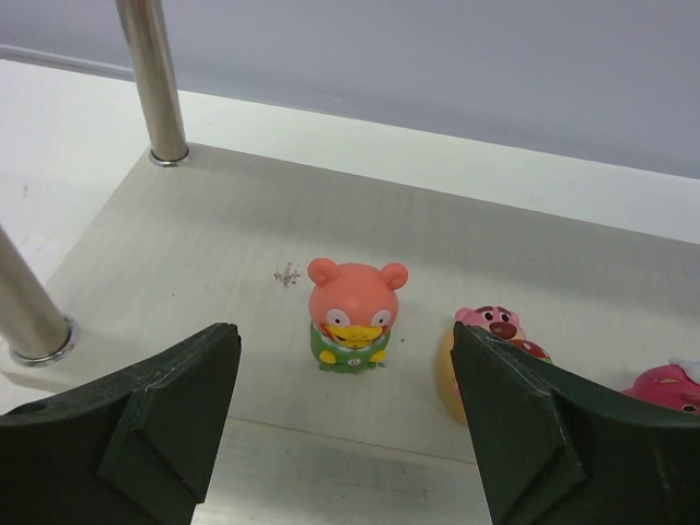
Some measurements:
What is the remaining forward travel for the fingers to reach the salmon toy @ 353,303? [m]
0.024
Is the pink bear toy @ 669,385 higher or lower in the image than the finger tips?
lower
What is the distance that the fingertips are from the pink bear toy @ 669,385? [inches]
6.1
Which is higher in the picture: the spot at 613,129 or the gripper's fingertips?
the spot at 613,129
